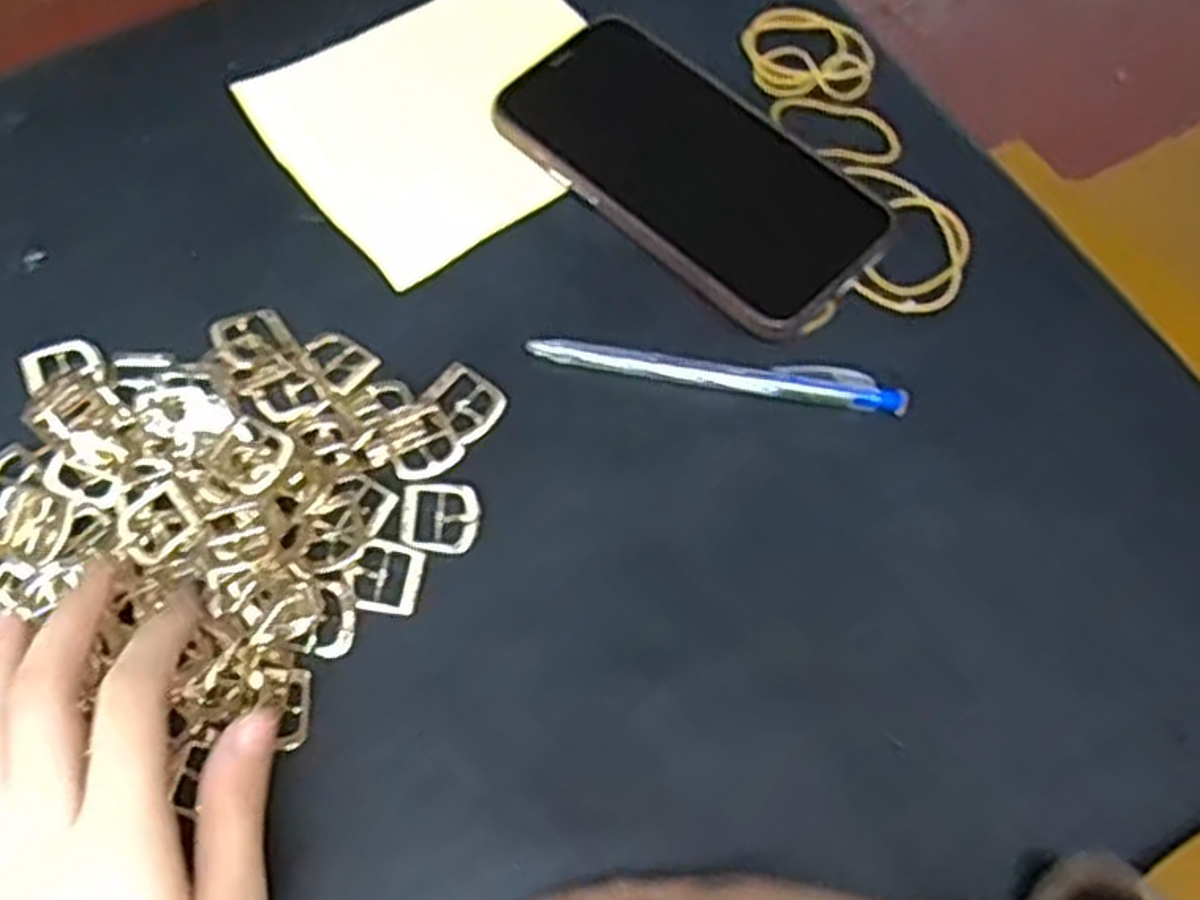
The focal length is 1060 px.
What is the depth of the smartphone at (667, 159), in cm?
43.3
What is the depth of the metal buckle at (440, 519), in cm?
37.6
